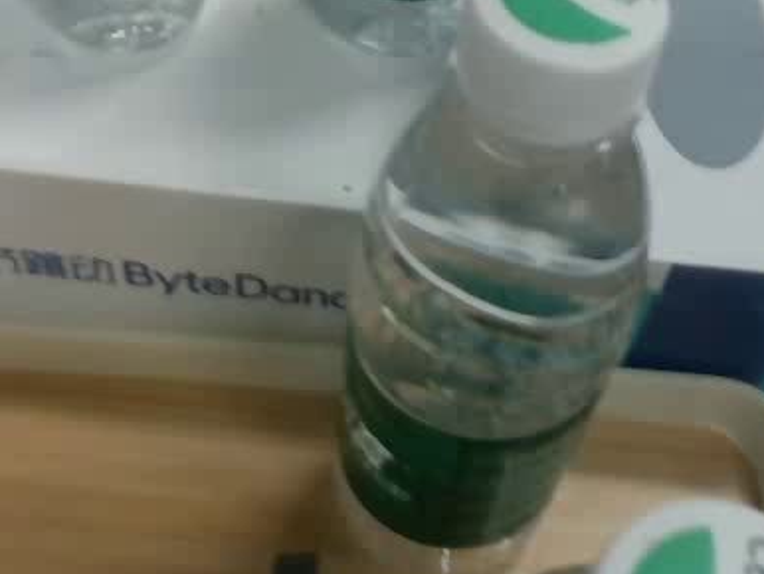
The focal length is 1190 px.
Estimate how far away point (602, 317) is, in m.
0.230
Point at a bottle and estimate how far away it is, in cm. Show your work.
Pixel: (499, 276)
Opposite edges: (362, 234), (644, 286)
Apparent size = sqrt((644 - 362)^2 + (286 - 234)^2) = 287 px
True size ≈ 5.7 cm
Distance = focal length * true size / apparent size = 1190 * 5.7 / 287 = 23.6 cm
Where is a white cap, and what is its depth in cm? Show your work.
Pixel: (565, 22)
Opposite edges: (463, 16), (655, 64)
Apparent size = sqrt((655 - 463)^2 + (64 - 16)^2) = 198 px
True size ≈ 3.0 cm
Distance = focal length * true size / apparent size = 1190 * 3.0 / 198 = 18.0 cm
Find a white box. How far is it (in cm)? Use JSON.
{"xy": [10, 105], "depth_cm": 40.3}
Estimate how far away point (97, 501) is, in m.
0.334
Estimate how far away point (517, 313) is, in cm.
22.3
